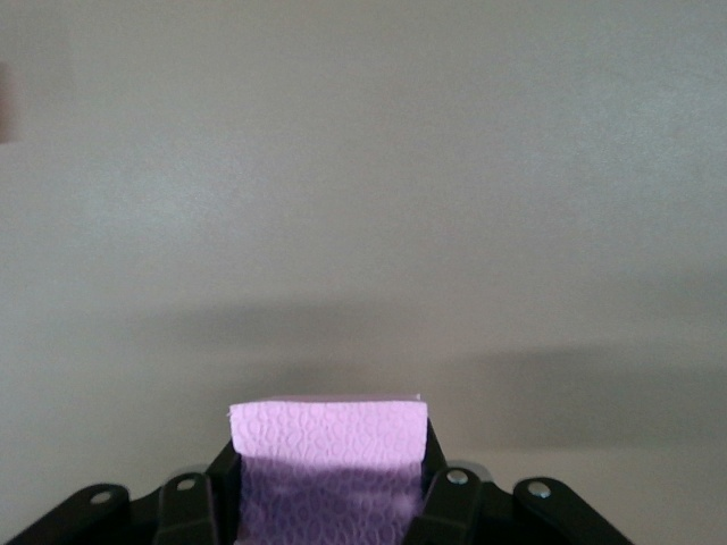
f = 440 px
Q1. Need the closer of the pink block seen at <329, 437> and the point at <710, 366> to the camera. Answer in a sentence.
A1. I'd say the pink block seen at <329, 437>.

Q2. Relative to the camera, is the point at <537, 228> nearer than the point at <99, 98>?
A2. Yes

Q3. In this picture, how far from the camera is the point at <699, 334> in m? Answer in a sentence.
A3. Its depth is about 0.273 meters.

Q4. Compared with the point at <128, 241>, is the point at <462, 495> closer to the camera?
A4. Yes

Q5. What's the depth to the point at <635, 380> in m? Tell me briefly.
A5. Depth: 0.283 meters.

